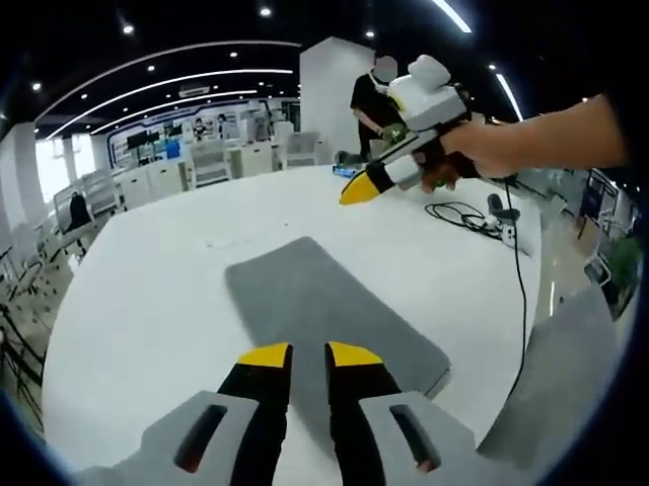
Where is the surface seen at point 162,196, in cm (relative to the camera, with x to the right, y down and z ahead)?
(-190.2, -61.2, 205.8)

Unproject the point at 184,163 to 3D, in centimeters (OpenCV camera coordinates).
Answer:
(-168.8, -104.6, 215.4)

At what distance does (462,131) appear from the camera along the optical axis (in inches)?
6.15

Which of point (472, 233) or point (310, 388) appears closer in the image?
point (310, 388)

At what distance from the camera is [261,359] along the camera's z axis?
87 millimetres

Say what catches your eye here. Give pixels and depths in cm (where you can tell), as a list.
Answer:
- black cable [521,274]
- grey towel [325,309]: 31.4 cm
- white table [132,304]

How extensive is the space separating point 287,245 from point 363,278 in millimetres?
181

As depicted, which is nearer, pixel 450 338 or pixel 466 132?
pixel 466 132

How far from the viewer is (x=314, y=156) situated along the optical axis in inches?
115.96

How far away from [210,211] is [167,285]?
0.357m

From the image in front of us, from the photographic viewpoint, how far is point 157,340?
0.763ft

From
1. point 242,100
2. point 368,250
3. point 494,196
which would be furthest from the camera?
point 242,100

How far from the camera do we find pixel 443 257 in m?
0.432

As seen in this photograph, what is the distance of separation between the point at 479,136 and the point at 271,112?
6014 mm

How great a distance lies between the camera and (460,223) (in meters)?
0.594

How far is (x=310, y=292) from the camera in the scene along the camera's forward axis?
1.130 feet

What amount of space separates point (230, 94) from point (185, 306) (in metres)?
6.423

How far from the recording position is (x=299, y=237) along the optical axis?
491mm
